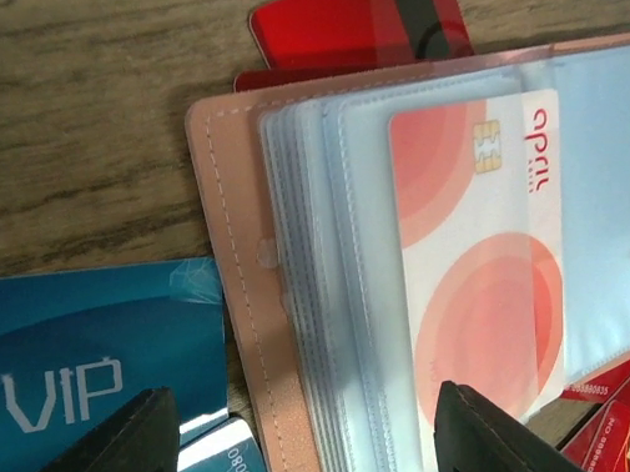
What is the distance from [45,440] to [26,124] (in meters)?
0.060

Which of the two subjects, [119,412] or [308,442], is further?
[308,442]

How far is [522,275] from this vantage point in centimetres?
12.4

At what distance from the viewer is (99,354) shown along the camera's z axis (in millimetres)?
95

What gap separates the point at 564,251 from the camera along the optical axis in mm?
137

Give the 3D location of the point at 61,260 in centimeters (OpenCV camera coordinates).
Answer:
(-4.8, 0.5, 9.0)

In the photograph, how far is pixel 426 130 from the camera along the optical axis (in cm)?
10.2

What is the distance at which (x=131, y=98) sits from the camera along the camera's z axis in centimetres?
9.2

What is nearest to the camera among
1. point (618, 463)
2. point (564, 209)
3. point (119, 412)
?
point (119, 412)

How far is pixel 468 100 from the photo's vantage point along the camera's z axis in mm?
108

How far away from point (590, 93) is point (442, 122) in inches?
2.29

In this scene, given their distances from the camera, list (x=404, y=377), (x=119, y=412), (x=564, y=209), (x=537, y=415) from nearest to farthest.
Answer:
(x=119, y=412) → (x=404, y=377) → (x=564, y=209) → (x=537, y=415)

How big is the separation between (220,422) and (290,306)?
0.030m

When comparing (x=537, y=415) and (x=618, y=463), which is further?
(x=618, y=463)

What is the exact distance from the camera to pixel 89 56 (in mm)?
88

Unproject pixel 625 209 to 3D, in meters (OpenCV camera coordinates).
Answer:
(0.094, -0.008, 0.148)

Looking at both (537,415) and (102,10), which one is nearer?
(102,10)

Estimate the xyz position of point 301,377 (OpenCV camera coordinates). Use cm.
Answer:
(-0.3, 3.2, 11.2)

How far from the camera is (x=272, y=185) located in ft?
0.328

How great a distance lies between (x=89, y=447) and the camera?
0.218 feet

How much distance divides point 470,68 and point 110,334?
4.04 inches

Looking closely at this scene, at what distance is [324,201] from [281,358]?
38mm

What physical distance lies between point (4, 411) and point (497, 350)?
0.357 feet
